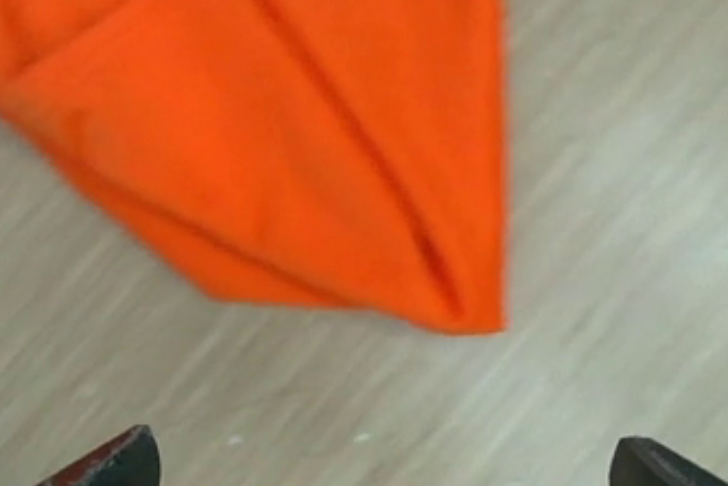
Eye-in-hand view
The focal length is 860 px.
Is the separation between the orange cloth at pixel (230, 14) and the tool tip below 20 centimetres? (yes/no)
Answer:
no
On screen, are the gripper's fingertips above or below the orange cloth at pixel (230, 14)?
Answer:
below
